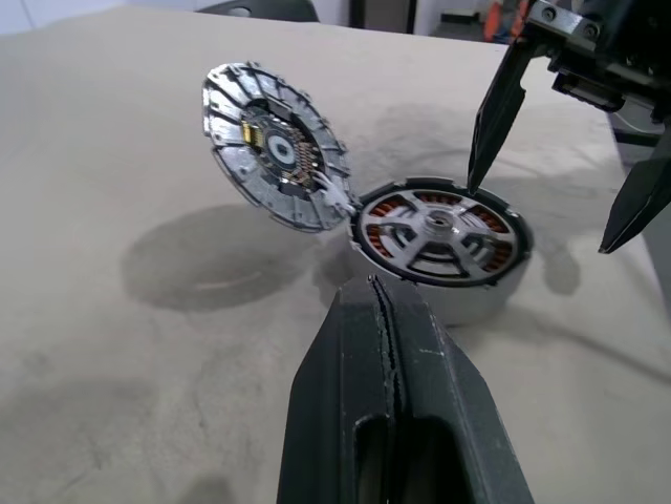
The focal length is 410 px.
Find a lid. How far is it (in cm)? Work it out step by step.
Location: (278, 151)
Edges: (217, 67), (333, 226)
Apparent size = sqrt((333 - 217)**2 + (226 - 67)**2) = 197 px
Real size ~ 9.1 cm
Distance = focal length * real size / apparent size = 410 * 9.1 / 197 = 18.9 cm
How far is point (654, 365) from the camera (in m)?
0.175
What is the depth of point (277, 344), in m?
0.184
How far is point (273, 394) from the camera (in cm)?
16.6
